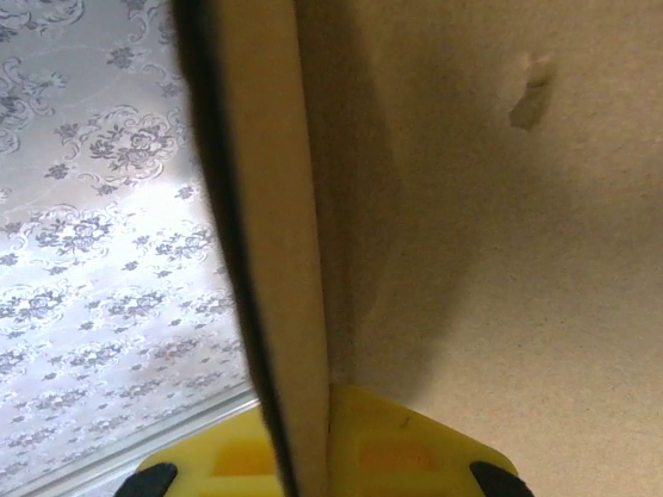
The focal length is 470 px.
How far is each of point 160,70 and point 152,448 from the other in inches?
22.52

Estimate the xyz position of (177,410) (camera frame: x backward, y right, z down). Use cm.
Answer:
(-65.6, -21.9, 22.9)

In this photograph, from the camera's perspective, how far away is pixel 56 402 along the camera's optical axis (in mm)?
495

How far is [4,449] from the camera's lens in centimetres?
52.5

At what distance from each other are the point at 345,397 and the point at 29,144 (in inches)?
10.37

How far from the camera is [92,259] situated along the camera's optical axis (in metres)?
0.354

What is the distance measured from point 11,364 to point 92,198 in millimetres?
212

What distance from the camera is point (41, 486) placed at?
629mm

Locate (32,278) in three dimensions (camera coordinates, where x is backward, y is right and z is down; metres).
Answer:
(-0.341, -0.225, 0.022)

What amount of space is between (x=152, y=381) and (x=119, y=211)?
0.984 ft

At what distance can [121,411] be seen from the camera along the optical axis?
580mm

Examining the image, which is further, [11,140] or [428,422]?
[11,140]

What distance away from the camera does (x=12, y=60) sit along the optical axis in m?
0.222

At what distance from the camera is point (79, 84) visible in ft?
0.809

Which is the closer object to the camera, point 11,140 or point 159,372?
point 11,140

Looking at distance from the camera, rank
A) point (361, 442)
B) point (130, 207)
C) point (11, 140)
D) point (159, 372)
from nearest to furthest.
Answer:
1. point (361, 442)
2. point (11, 140)
3. point (130, 207)
4. point (159, 372)

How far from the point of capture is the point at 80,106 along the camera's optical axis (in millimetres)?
257

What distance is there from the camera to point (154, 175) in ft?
1.043

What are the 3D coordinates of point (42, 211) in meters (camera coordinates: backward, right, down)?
(-0.299, -0.191, -0.024)

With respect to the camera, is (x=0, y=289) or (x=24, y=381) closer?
(x=0, y=289)

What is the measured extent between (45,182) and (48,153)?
0.078 ft

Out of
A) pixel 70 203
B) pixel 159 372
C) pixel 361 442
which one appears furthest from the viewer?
pixel 159 372
